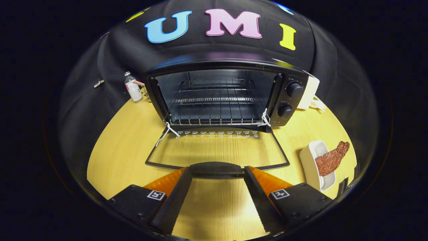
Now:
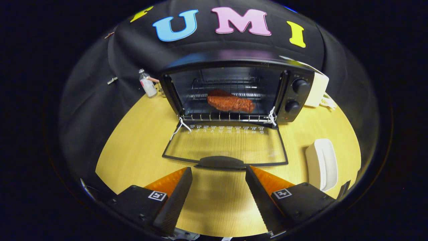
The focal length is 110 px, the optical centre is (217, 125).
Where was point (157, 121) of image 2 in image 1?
[143, 127]
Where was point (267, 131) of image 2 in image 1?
[260, 135]
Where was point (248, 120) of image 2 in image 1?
[241, 124]
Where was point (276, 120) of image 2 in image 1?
[270, 123]
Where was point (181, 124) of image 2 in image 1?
[168, 129]
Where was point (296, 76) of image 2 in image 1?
[290, 79]
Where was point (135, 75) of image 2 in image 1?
[121, 78]
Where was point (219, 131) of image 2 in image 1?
[209, 137]
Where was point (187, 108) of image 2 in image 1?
[174, 114]
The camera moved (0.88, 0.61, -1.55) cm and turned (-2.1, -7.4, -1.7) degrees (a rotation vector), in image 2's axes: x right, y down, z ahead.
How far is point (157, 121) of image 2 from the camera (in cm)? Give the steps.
In image 1: (143, 127)
Lens distortion: too large to triangulate
Depth ≈ 34.8 cm
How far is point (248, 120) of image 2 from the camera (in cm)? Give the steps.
In image 1: (241, 124)
Lens distortion: small
With the camera's turn undone = (241, 124) rotated by (2.1, 7.4, 1.7) degrees = (257, 121)
Parallax in x = 257 − 248 = 9 px, too small to triangulate
Depth ≈ 24.6 cm
